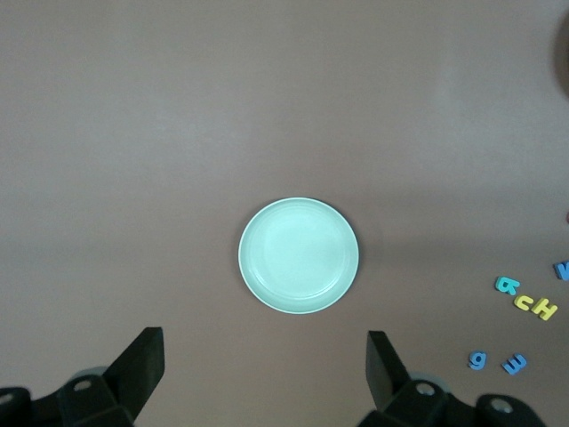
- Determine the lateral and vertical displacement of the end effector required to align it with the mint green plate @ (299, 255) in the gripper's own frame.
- Aligning the claw with the mint green plate @ (299, 255) in gripper coordinates takes 30 mm right and 42 mm down.
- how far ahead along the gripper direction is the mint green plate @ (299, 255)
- Estimated 429 mm.
